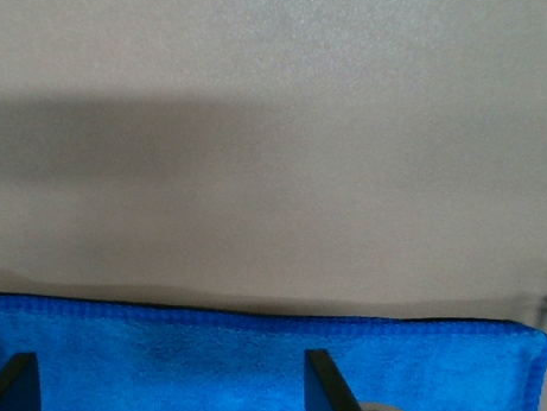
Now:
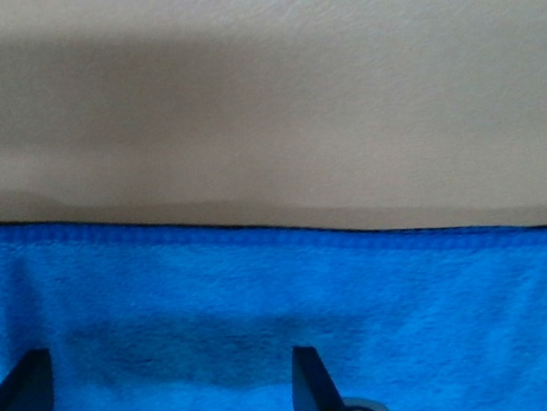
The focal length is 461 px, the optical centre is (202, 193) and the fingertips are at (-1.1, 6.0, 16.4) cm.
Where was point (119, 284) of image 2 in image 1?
[69, 347]
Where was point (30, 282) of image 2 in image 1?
out of view
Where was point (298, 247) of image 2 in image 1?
[227, 326]
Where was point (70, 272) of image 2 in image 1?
[31, 335]
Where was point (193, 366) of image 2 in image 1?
out of view
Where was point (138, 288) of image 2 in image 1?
[85, 351]
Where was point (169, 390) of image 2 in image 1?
out of view
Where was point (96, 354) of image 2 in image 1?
[48, 405]
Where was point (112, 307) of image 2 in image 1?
[63, 365]
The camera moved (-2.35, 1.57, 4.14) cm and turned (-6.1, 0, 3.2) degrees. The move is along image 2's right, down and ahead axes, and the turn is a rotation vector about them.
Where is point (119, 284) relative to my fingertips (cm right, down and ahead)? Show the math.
In image 1: (69, 347)
Lens distortion: small
With the camera's turn undone = (69, 347) rotated by (6.1, 0, -3.2) degrees = (80, 301)
Disparity in x = 80 − 119 = -39 px
Pixels from centre = 80 − 202 = -122 px
Depth = (focal length × move right − pixels from centre × move ahead) / disparity = (461 × (-2.35) − (-122) × 4.14) / (-39) = (-1083.35 − (-505.08)) / (-39) = -578.27 / (-39) = 14.8 cm
Right of the camera = (x − centre x) × depth / focal length = (119 − 202) × 14.8 / 461 = -2.7 cm
Down from the camera = (y − centre y) × depth / focal length = (284 − 193) × 14.8 / 461 = 2.9 cm
Offset = (right, down, depth) − fingertips = (-2.7, 2.9, 14.8) − (-1.1, 6.0, 16.4) = (-1.6, -3.1, -1.6) cm
Would the fingertips close on that exact spot? no
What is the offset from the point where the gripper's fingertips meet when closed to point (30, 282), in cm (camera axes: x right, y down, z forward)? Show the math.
In image 1: out of view, so can't triangulate
Depth by eye ≈ 14.9 cm
Right of the camera = (x − centre x) × depth / focal length = (30 − 202) × 14.9 / 461 = -5.6 cm
Down from the camera = (y − centre y) × depth / focal length = (282 − 193) × 14.9 / 461 = 2.9 cm
Offset = (right, down, depth) − fingertips = (-5.6, 2.9, 14.9) − (-1.1, 6.0, 16.4) = (-4.5, -3.1, -1.5) cm
Would the fingertips close on that exact spot? no
